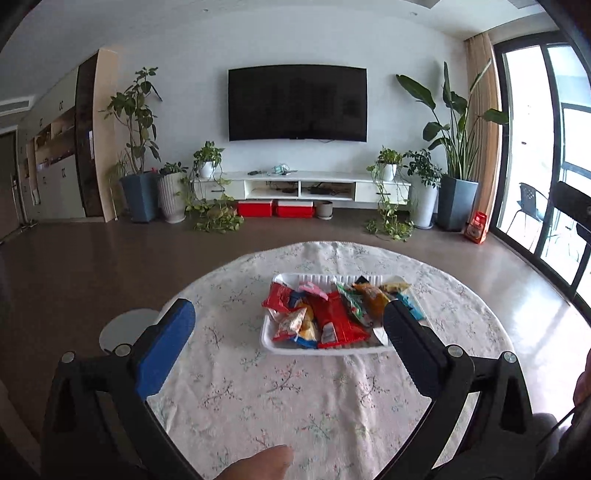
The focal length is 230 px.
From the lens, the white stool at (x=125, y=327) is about 51.2 centimeters away.
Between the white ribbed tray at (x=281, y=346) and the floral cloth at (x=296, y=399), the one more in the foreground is the floral cloth.
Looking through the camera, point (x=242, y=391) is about 25.8 centimeters away.
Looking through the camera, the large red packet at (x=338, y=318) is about 34.0 centimeters away.
